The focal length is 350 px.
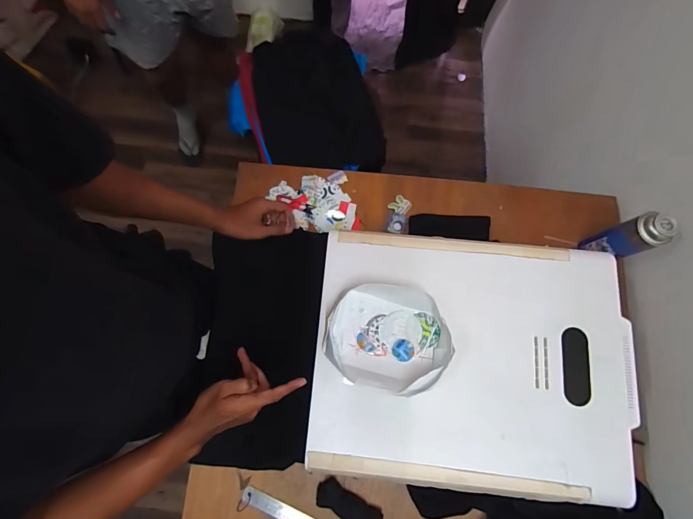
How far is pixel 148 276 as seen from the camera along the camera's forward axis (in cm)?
44.5

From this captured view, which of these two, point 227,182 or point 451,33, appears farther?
point 451,33

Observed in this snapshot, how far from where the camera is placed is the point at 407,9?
5.975 feet

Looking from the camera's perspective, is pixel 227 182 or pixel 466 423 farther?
pixel 227 182

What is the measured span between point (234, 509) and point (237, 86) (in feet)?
3.686

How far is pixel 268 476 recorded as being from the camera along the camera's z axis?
26.22 inches

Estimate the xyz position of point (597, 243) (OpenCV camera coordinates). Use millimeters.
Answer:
(518, -31, 749)

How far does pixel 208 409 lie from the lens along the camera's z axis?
0.479m

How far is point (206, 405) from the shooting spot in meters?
0.479

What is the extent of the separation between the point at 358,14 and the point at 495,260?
172.8 cm

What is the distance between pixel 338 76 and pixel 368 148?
21.8 centimetres

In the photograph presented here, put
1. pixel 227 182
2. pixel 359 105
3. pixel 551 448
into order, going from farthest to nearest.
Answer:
pixel 227 182 > pixel 359 105 > pixel 551 448

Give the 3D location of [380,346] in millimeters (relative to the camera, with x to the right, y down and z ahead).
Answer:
(56, 144, 570)

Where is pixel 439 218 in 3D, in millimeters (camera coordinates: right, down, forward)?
(206, -90, 793)

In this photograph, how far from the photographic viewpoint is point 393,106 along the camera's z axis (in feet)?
6.018

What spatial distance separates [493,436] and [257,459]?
420 mm

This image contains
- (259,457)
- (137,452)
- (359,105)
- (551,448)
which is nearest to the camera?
(137,452)

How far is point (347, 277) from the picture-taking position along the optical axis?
1.991ft

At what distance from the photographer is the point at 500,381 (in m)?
0.569

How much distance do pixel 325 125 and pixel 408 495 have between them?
3.241 ft

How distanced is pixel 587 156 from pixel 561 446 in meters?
1.482

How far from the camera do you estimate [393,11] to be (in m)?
1.823

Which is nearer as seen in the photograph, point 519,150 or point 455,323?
point 455,323
